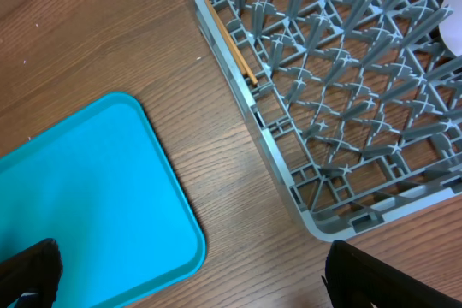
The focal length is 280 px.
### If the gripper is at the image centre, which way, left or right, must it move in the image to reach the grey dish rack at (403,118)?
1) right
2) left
1) right

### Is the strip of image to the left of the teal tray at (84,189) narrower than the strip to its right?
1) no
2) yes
2) yes

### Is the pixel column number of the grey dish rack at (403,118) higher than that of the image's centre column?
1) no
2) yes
2) yes

